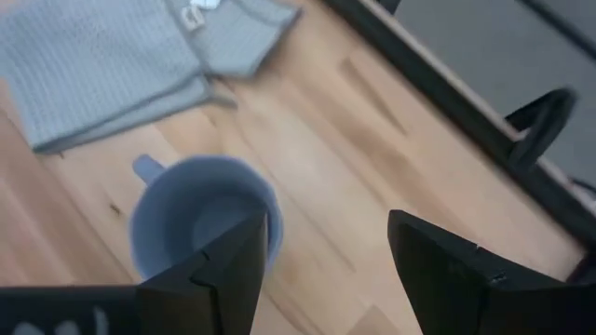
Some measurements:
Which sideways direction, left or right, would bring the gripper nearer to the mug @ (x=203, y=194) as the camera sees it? left
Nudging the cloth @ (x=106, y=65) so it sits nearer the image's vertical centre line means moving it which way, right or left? right
